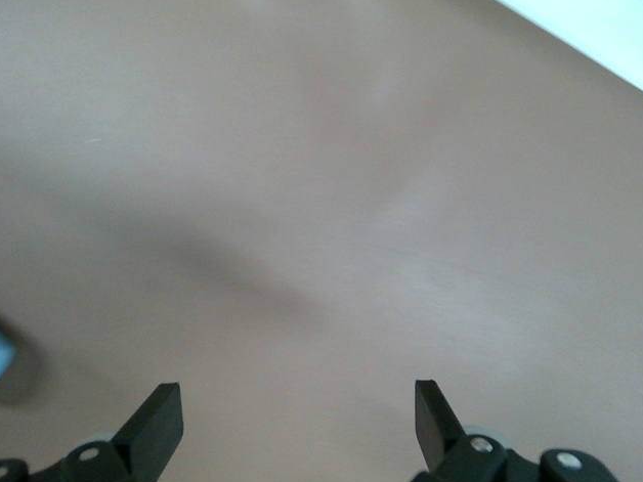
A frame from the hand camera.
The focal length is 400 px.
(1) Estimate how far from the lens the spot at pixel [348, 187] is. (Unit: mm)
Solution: Approx. 351 mm.
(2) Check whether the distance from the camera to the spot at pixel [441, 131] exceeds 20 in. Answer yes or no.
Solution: No.
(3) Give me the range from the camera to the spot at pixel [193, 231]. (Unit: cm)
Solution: Approx. 34.3 cm.
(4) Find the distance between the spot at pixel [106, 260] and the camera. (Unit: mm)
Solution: Approx. 339 mm.
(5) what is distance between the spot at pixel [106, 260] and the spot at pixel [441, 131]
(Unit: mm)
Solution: Approx. 315 mm.
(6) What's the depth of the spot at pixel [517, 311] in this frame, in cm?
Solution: Approx. 36.0 cm.
